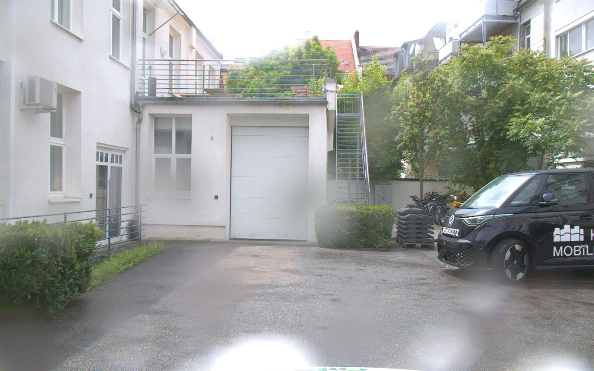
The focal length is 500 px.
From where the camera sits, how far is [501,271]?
27.2 feet

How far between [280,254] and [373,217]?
9.37 ft

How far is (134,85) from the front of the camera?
14.7m

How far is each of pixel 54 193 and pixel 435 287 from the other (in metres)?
8.58

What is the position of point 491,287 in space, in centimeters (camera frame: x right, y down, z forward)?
(308, 163, 809)

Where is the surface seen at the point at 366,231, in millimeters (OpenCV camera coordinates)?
(1630, 1184, 12578)

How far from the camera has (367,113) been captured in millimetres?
25792

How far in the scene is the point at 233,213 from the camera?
15.5 meters

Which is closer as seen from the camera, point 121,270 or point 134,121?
point 121,270

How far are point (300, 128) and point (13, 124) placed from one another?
8.23m

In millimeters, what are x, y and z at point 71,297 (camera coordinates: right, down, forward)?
(-2694, 1275, 5826)

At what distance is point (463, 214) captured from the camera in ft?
29.6

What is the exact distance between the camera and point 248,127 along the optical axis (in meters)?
15.5

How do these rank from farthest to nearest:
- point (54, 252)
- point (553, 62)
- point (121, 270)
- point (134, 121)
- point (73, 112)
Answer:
point (553, 62) → point (134, 121) → point (73, 112) → point (121, 270) → point (54, 252)

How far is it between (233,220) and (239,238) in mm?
551

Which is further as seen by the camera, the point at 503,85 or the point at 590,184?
the point at 503,85

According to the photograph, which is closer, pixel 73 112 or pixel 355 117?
pixel 73 112

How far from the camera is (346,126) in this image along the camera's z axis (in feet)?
83.5

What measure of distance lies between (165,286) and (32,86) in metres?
4.90

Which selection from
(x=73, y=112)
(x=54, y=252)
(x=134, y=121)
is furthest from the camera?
(x=134, y=121)

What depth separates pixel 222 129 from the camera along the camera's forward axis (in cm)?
1486

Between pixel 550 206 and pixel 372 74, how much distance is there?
721 inches

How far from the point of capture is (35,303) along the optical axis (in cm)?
528
